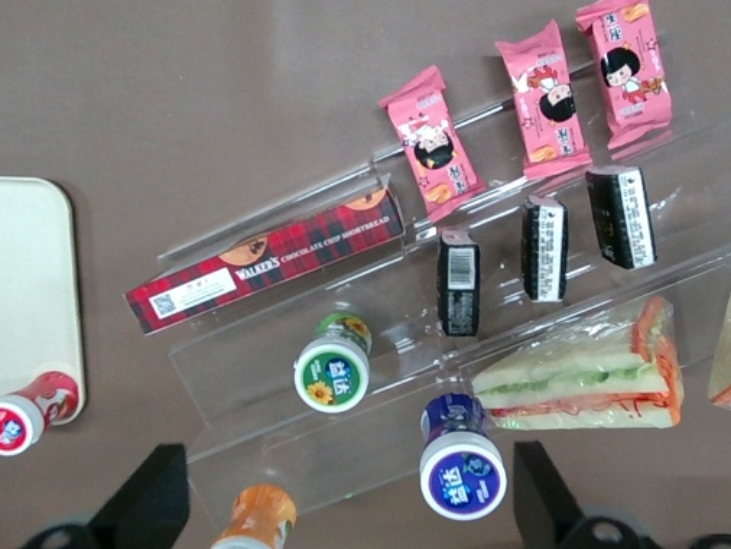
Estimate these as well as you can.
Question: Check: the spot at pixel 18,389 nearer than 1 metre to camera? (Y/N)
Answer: Y.

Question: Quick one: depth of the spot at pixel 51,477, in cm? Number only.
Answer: 65

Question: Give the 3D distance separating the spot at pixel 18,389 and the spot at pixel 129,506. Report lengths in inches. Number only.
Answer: 24

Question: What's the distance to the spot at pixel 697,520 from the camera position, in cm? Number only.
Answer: 60

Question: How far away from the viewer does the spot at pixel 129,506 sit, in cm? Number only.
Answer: 11

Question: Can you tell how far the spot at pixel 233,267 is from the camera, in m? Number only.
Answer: 0.46

